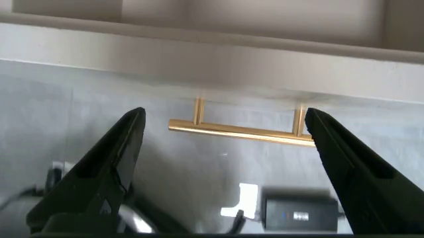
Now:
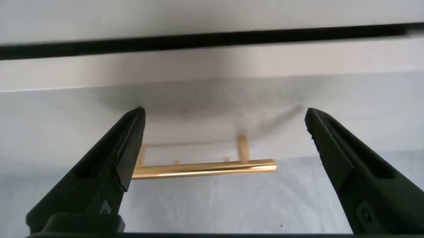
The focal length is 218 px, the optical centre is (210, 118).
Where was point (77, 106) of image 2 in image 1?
out of view
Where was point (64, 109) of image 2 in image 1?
out of view
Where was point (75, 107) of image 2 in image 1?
out of view
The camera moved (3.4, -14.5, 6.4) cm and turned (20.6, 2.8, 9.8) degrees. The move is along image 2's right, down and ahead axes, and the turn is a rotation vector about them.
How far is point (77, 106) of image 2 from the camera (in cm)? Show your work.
Same point in image 1: out of view, so can't triangulate
Estimated depth ≈ 12.5 cm
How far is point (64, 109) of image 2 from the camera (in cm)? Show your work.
Same point in image 1: out of view, so can't triangulate
Estimated depth ≈ 12.7 cm
